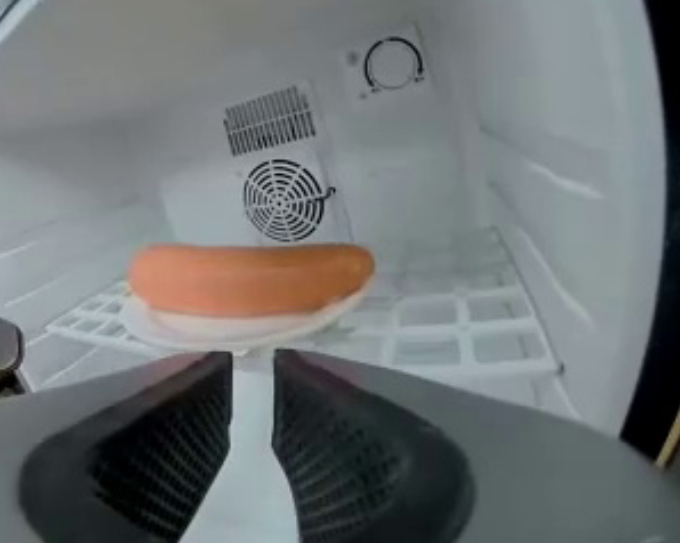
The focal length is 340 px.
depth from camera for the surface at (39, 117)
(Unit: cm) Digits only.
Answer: 19.5
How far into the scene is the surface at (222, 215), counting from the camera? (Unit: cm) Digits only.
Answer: 34.2
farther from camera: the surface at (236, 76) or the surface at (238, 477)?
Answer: surface at (238, 477)
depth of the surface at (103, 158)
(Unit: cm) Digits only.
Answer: 28.8
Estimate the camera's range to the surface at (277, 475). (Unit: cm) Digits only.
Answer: 33.1
